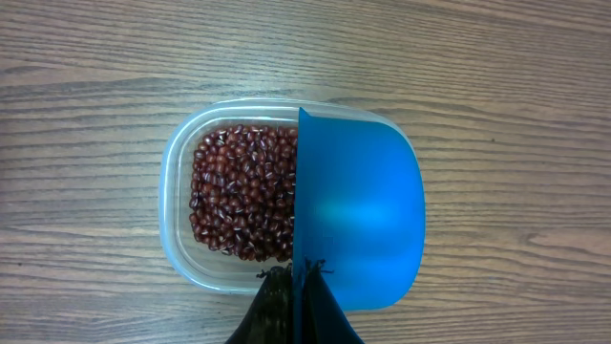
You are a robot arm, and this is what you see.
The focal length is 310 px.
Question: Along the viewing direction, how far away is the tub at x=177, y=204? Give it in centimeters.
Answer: Approximately 18.6 cm.

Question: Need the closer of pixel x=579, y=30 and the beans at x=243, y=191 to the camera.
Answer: The beans at x=243, y=191 is the nearer one.

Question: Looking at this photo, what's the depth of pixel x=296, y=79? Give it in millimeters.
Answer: That's 257 mm.

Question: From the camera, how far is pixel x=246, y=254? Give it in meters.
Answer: Pixel x=246, y=254 sits about 0.211 m away.

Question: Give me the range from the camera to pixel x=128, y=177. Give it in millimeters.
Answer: I'd say 240 mm.

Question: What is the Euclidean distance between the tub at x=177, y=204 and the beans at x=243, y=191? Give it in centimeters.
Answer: roughly 4.2 cm

